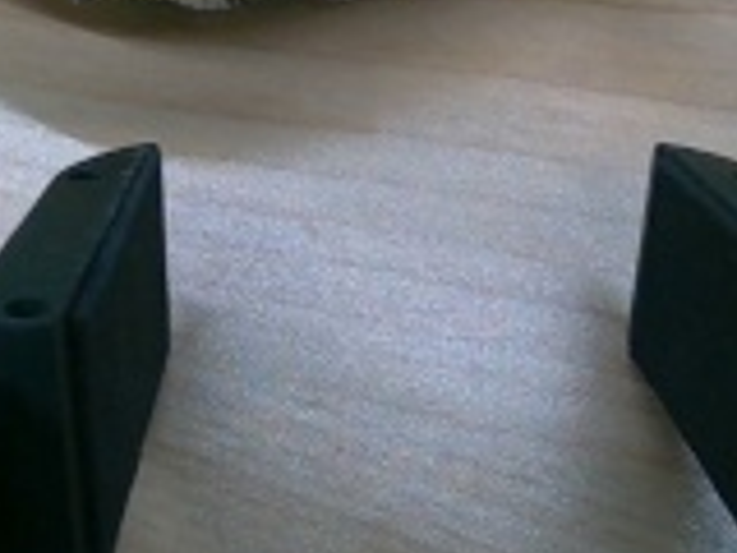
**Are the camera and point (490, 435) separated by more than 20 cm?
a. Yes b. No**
b.

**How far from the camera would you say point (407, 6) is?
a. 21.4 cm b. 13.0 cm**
b.

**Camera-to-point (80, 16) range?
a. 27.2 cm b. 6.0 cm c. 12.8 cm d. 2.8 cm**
c.

